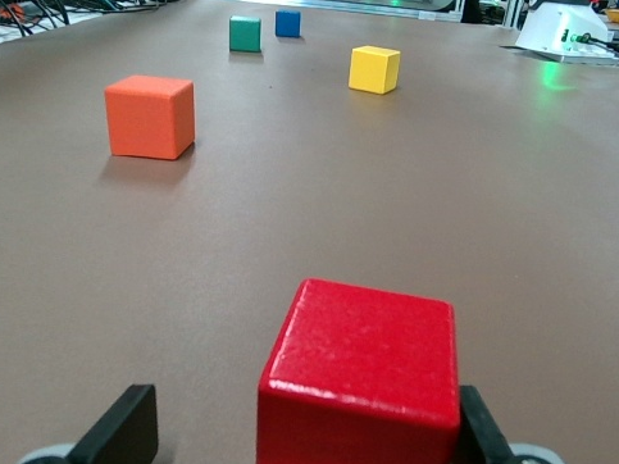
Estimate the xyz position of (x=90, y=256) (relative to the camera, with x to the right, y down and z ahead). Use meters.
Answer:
(-0.108, 0.012, 0.250)

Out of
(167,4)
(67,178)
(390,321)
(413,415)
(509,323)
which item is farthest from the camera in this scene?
(167,4)

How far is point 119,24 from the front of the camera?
97.3cm

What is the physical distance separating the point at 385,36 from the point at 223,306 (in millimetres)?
1099

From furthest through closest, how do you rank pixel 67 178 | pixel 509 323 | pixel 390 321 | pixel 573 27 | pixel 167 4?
pixel 167 4, pixel 573 27, pixel 67 178, pixel 509 323, pixel 390 321

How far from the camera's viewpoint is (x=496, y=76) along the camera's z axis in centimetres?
80.9

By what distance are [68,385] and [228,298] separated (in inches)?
2.86

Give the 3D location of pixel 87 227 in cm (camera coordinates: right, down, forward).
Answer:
(-12.0, -0.3, 27.5)

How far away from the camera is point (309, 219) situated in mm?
304

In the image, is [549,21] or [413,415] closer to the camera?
[413,415]

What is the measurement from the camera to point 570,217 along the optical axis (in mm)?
334

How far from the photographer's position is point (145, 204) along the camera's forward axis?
305 millimetres

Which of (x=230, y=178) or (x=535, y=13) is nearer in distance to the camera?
(x=230, y=178)

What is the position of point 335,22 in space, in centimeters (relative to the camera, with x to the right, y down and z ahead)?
(7.2, -58.3, 135.0)

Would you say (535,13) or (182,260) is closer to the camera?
(182,260)

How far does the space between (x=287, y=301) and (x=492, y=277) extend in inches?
4.39

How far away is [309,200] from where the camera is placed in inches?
12.85

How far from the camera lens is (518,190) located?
0.37 meters

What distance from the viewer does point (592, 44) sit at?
106.2 cm

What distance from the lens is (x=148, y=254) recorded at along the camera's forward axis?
0.26 m

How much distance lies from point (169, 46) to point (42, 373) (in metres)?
0.72

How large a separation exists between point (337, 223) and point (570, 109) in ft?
1.63

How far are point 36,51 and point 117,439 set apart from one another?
707 millimetres
